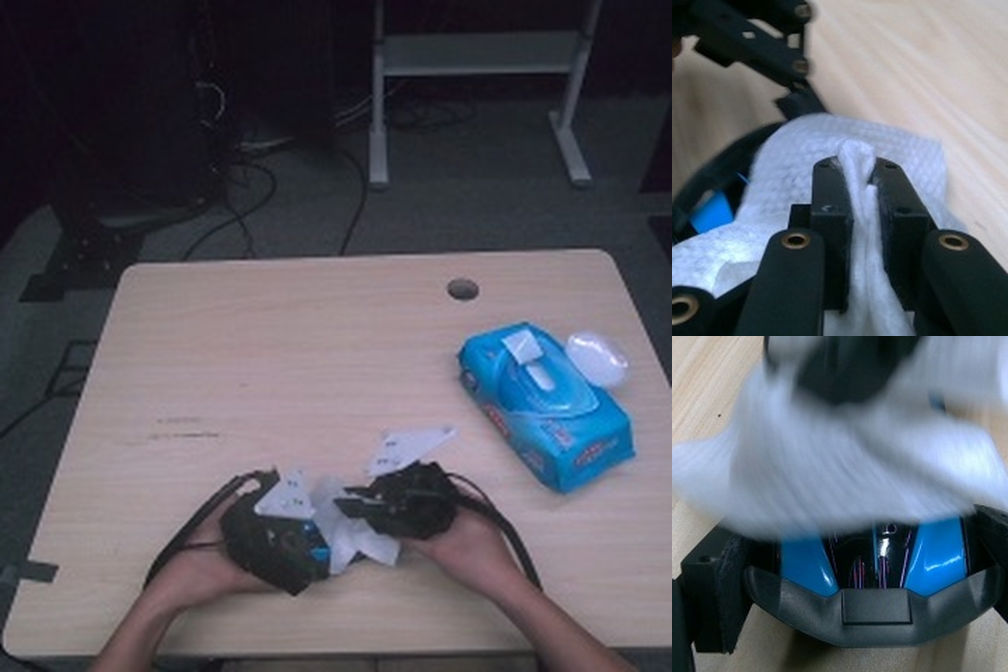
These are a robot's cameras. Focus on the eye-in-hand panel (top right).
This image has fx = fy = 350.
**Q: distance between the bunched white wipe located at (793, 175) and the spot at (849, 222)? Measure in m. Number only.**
0.040

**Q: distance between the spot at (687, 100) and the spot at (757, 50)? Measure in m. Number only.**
0.098

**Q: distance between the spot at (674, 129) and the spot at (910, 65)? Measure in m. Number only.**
0.144

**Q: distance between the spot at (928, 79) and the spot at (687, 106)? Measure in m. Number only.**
0.143

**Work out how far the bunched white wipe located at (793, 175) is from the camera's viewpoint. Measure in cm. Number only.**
11.1

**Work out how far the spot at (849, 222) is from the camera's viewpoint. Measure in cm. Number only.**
7.6

